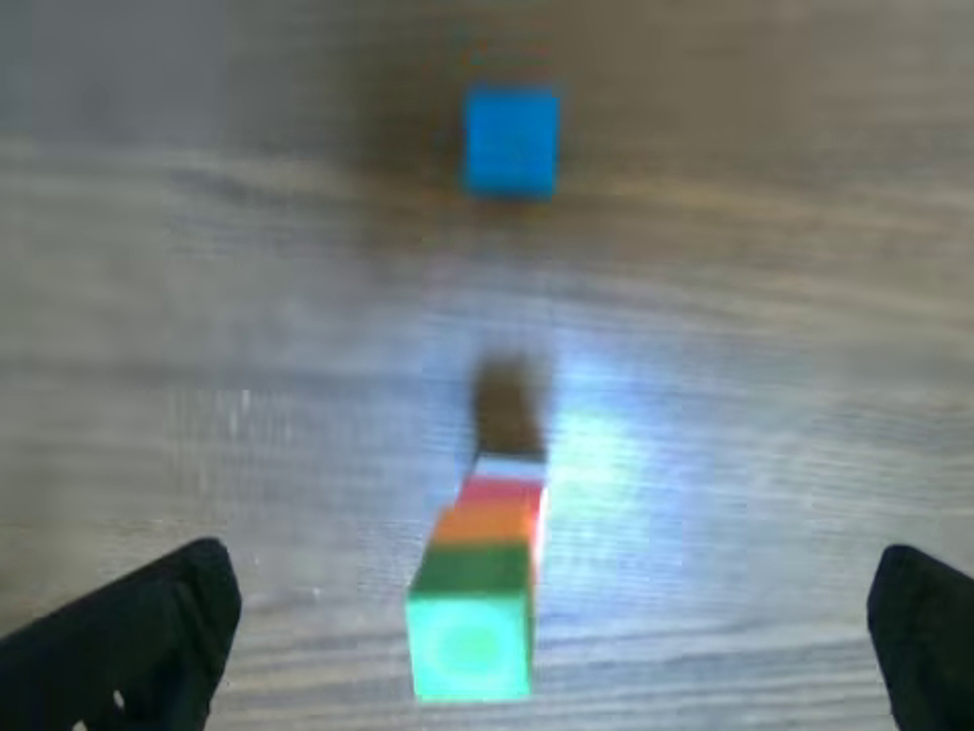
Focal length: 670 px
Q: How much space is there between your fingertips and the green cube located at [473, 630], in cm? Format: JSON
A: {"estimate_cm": 6.4}
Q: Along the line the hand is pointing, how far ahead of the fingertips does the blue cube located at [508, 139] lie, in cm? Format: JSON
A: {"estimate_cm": 13.5}
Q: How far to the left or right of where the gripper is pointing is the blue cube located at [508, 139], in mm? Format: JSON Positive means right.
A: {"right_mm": -15}
